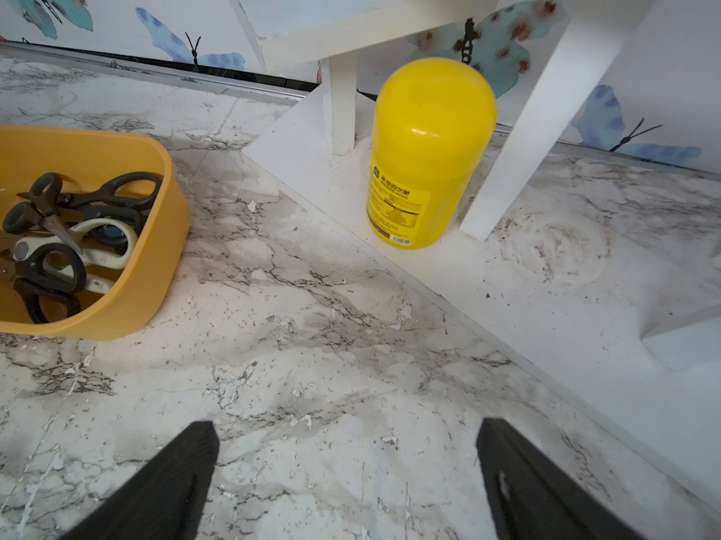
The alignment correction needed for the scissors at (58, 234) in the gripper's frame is 22.3 cm left and 0.3 cm up.
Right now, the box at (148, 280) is 19.6 cm from the gripper tips.
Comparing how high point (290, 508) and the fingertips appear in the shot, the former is lower.
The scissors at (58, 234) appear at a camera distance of 23.9 cm.
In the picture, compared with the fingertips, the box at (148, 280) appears higher.
